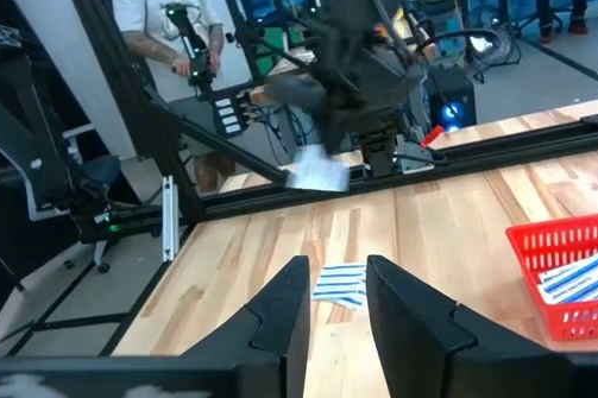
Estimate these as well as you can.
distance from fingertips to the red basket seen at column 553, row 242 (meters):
0.374
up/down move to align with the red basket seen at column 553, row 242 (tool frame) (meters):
0.115 down
